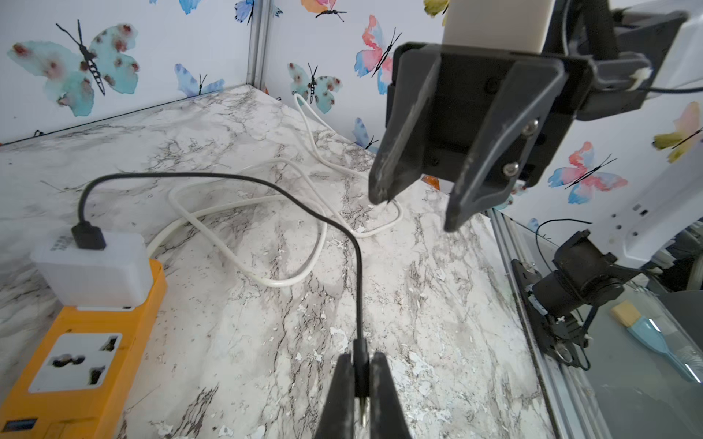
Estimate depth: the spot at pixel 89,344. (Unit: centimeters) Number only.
16.9
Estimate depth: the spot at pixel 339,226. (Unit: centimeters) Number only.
39.2
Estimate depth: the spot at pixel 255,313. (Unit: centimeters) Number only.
25.8
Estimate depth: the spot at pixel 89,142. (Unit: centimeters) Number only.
32.1
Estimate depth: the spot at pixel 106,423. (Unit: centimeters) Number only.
15.5
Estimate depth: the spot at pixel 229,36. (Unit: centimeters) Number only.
52.8
